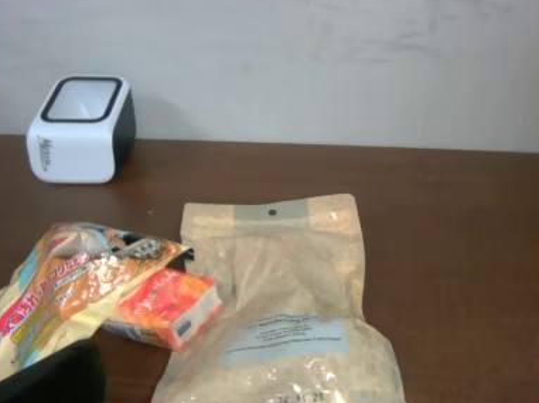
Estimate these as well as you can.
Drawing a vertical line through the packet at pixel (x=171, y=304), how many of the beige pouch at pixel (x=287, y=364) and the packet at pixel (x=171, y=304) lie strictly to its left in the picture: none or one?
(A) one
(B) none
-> (B)
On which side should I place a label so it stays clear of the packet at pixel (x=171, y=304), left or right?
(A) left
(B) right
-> (B)
